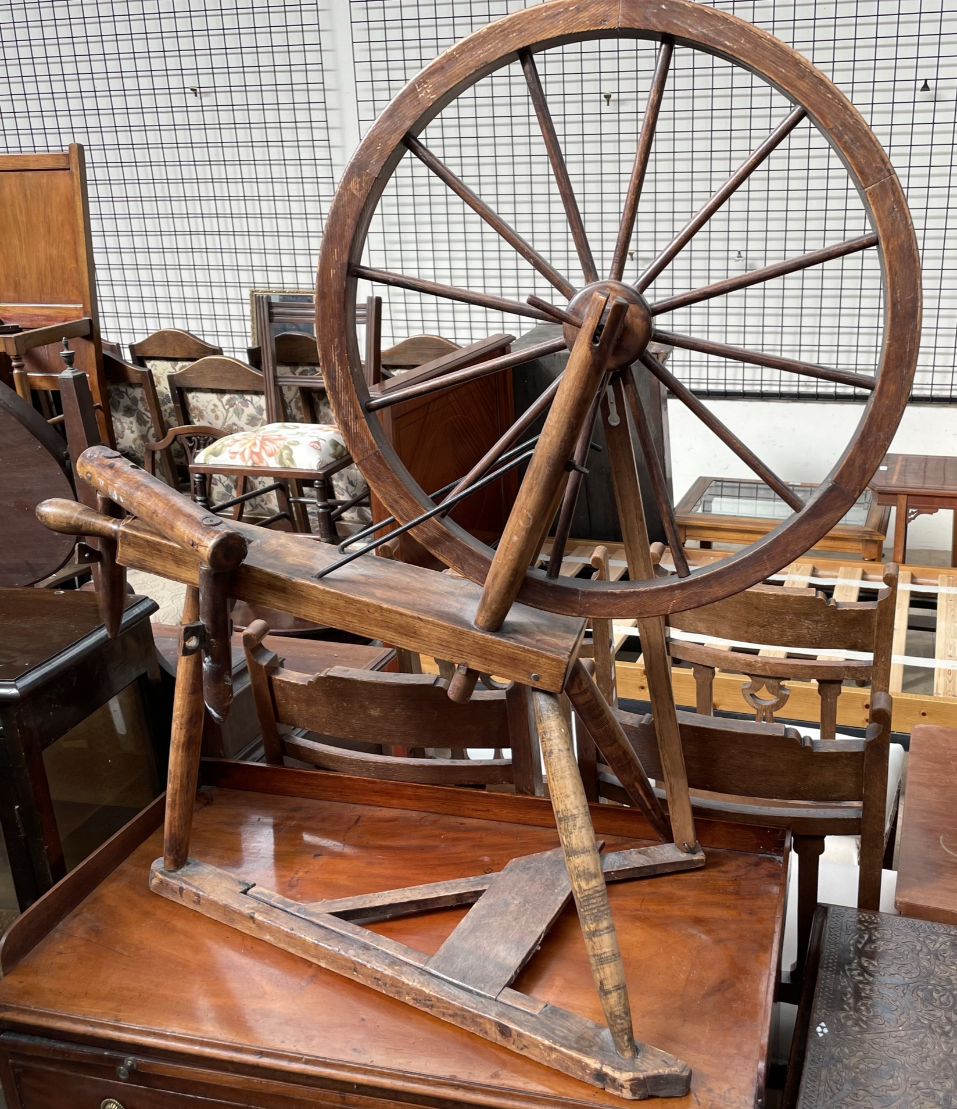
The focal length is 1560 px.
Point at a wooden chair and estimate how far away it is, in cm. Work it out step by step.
Position in the image: (389, 724)
Opposite edges: (254, 696), (538, 758)
Apparent size = √((538 - 254)² + (758 - 696)²) = 291 px
Physical size ≈ 39.2 cm
Distance from the camera = focal length · physical size / apparent size = 1560 · 39.2 / 291 = 210.1 cm
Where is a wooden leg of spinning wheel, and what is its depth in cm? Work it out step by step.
Position in the image: (649, 626)
Opposite edges: (616, 377), (685, 850)
Apparent size = √((685 - 616)² + (850 - 377)²) = 478 px
Physical size ≈ 57.8 cm
Distance from the camera = focal length · physical size / apparent size = 1560 · 57.8 / 478 = 188.6 cm
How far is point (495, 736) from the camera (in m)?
2.071
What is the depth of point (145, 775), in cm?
227.6
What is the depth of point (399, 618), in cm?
178.0
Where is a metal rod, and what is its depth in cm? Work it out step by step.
Position in the image: (427, 515)
Opposite edges: (316, 577), (531, 455)
Apparent size = √((531 - 316)² + (577 - 455)²) = 247 px
Physical size ≈ 27.8 cm
Distance from the camera = focal length · physical size / apparent size = 1560 · 27.8 / 247 = 175.6 cm
